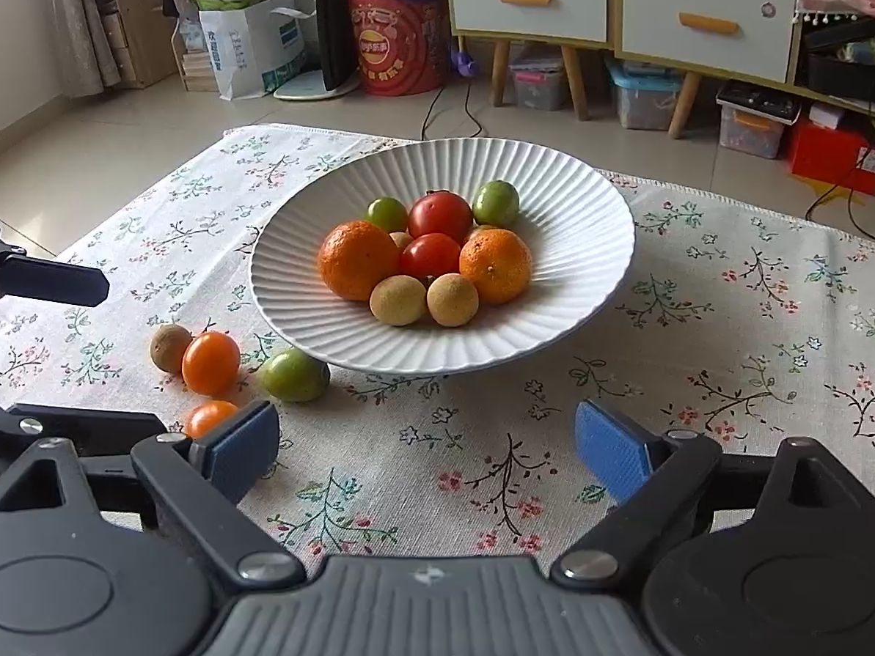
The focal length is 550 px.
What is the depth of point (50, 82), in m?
1.82
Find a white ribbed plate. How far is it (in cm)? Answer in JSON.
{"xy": [576, 223], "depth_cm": 29.6}
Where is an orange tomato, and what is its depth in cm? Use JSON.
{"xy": [213, 356], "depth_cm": 26.3}
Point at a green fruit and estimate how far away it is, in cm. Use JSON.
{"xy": [290, 376], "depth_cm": 25.0}
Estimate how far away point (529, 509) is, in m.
0.21
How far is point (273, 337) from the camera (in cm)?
30.1
